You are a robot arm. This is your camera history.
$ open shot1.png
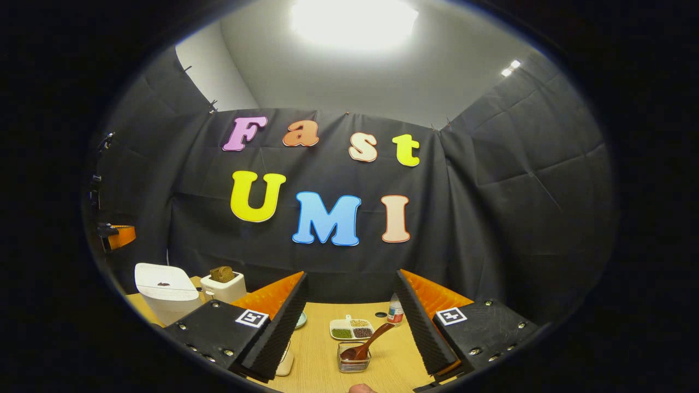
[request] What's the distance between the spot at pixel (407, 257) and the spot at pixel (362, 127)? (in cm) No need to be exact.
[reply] 103 cm
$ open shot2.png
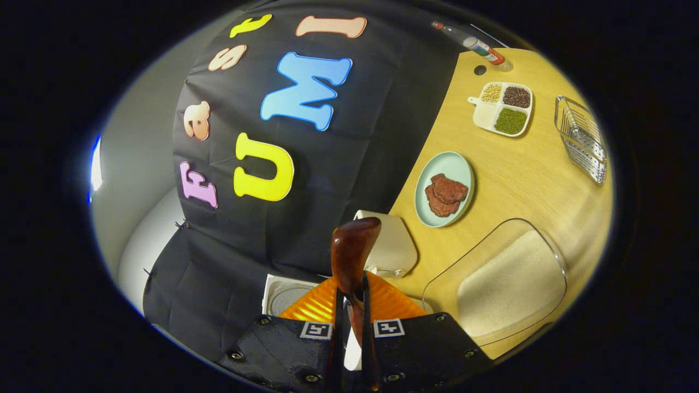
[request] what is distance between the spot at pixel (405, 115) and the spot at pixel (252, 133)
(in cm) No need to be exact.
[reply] 62 cm
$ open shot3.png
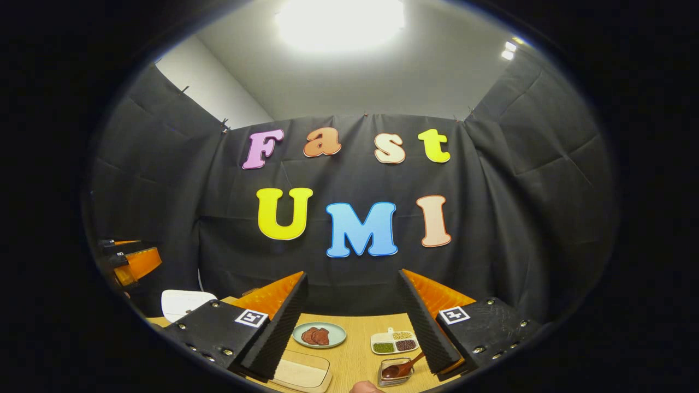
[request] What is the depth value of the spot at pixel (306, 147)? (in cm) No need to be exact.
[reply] 102 cm
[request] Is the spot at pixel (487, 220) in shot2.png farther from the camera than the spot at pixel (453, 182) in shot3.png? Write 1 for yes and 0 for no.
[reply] 0
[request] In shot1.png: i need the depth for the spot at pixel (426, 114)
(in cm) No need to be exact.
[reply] 218 cm
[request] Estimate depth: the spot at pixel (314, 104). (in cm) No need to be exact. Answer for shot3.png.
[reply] 229 cm
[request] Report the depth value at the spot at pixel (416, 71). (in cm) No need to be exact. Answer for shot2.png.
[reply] 45 cm
